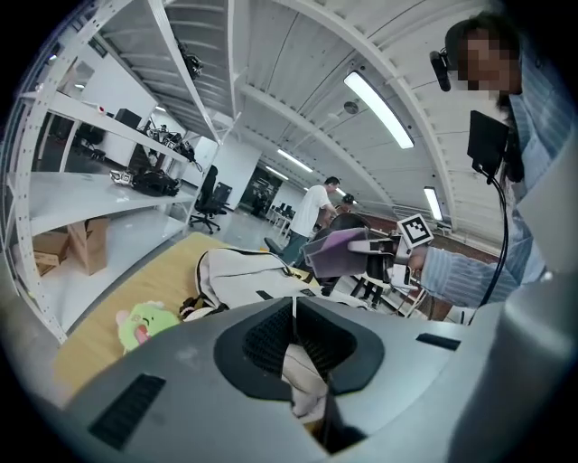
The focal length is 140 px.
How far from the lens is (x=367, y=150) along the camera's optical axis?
95.88 inches

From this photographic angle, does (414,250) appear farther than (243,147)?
No

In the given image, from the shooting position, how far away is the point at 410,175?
2271 mm

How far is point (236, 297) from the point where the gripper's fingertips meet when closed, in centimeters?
17.8

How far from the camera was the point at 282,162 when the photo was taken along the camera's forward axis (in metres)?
4.732

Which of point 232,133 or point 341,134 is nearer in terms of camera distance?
point 341,134

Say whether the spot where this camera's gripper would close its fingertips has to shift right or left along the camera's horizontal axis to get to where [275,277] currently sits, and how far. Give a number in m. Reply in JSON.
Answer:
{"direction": "left", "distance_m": 0.058}

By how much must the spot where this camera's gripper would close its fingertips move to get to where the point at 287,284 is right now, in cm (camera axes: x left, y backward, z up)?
(2.2, -26.3, -9.8)

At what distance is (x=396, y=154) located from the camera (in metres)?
2.022

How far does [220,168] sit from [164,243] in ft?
14.415

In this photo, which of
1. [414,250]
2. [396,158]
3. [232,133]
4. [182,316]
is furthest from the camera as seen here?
[232,133]

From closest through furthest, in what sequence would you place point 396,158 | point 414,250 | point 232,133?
point 414,250, point 396,158, point 232,133

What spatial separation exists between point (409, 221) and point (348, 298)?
26.5 centimetres

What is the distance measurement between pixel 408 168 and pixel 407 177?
334 millimetres

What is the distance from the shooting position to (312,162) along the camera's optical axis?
13.996 ft

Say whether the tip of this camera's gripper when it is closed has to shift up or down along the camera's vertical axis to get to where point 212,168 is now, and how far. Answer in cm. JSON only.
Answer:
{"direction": "up", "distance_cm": 111.9}

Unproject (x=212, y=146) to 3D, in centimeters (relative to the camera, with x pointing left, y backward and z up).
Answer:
(308.3, -435.7, 328.8)

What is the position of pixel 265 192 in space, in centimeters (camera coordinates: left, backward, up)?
(103.7, -501.9, 147.2)

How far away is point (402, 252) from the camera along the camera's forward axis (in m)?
0.236

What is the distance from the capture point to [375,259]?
11.93 inches

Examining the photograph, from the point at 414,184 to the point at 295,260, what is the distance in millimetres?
3125

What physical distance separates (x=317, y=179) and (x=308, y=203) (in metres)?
3.365

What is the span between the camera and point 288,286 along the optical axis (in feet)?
1.179

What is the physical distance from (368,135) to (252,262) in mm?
2875

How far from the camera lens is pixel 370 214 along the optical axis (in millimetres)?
4664

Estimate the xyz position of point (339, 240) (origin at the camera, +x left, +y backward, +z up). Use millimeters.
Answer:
(-121, -344, -26)
